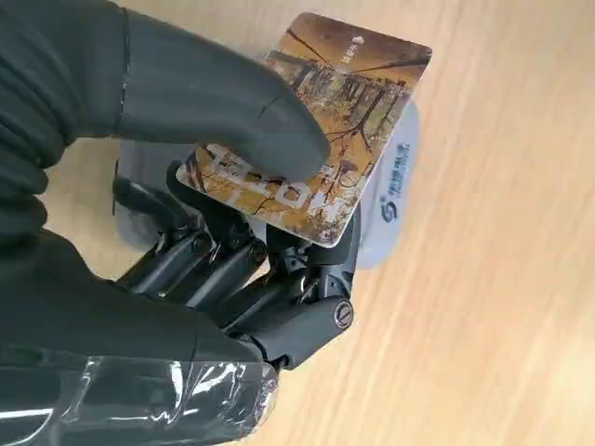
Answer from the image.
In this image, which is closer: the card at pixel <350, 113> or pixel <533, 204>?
card at pixel <350, 113>
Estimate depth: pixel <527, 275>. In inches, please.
9.4
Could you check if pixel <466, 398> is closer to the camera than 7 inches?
No.
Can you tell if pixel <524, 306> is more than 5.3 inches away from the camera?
Yes.
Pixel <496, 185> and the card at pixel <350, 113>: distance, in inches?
4.9
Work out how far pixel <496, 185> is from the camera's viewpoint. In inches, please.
8.7
